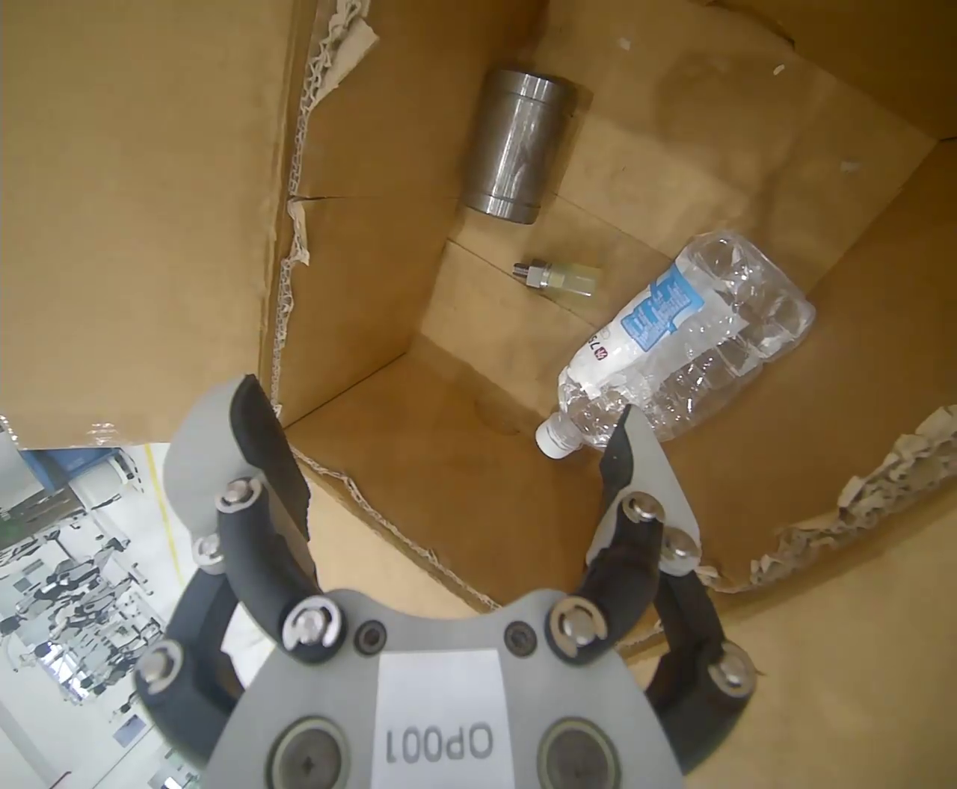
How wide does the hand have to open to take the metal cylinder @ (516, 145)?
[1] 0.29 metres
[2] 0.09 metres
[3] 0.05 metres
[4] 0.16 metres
3
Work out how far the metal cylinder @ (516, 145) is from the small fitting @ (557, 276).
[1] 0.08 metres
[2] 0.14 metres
1
